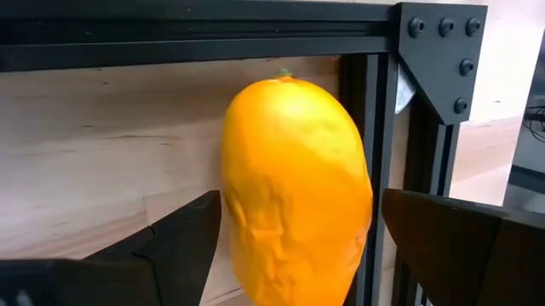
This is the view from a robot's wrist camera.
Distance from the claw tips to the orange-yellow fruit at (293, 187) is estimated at 1.8 cm.
